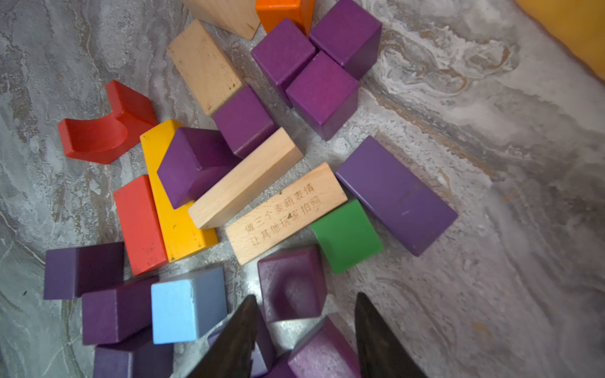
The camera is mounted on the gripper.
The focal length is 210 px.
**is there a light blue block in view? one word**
yes

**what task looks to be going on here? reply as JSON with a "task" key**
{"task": "picking up or arranging toy blocks"}

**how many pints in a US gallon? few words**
8 pints

**Give me the depth of the spot at x=435, y=169. (in mm) No need to be exact. Don't use digits.**
one hundred twenty-six millimetres

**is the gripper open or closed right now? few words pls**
open, fingers apart

**Which has the larger distance to the camera, the spot at x=116, y=58 or the spot at x=228, y=186?**
the spot at x=116, y=58

